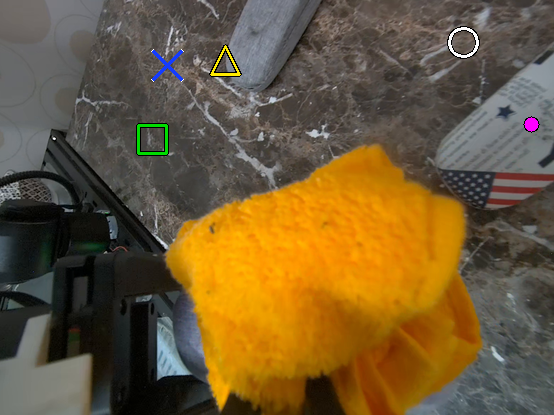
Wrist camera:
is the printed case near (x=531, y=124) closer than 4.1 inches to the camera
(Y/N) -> N
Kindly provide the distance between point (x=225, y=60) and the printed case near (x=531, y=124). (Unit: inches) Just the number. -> 11.7
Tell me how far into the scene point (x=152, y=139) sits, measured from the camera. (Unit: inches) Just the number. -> 14.2
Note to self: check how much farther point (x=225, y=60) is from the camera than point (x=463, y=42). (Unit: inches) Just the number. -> 4.6
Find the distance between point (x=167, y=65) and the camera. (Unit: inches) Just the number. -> 13.8
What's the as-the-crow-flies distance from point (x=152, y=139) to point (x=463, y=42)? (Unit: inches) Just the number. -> 14.9
